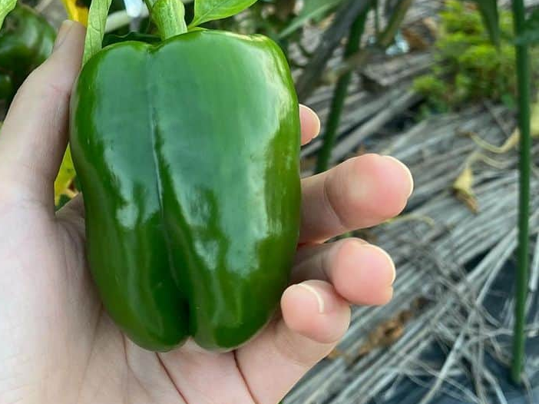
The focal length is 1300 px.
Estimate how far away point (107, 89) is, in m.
0.429
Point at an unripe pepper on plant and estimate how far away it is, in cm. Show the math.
Pixel: (188, 183)
Edge pixels: (160, 0), (203, 346)
Apparent size = √((203 - 160)² + (346 - 0)²) = 349 px
Physical size ≈ 11.5 cm
Depth = focal length · physical size / apparent size = 1300 · 11.5 / 349 = 42.8 cm
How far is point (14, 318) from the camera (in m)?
0.447
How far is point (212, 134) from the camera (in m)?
0.424
